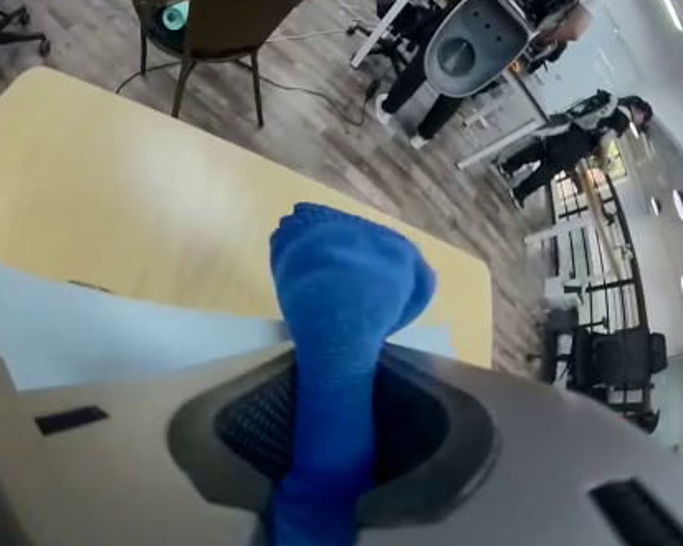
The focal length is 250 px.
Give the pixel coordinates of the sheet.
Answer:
[91, 318]

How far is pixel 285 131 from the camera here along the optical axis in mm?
1088

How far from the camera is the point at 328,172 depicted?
1178mm

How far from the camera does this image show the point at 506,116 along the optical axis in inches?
107.46

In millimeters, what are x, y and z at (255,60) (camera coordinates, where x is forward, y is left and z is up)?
(638, 310, 723)

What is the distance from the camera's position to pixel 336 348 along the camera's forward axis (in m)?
0.080

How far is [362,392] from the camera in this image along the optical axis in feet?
0.271

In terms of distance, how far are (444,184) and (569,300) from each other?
1.971 meters

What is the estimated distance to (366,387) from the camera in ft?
0.271

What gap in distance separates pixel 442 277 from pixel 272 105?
125.2 cm

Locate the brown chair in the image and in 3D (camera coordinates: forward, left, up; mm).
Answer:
(215, 9), at (341, 309, 600)

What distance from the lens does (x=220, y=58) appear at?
0.542 meters

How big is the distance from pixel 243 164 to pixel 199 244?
80 millimetres

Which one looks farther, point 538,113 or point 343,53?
point 343,53

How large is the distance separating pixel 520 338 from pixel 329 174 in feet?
6.634

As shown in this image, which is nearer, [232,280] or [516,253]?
[232,280]

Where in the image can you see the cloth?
[339,287]

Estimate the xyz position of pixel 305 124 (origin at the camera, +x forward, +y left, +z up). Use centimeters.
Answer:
(114.8, 19.7, 77.2)

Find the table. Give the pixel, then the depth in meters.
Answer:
[123, 189], 0.148 meters

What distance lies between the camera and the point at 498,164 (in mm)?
2233

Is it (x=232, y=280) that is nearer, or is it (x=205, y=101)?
(x=232, y=280)
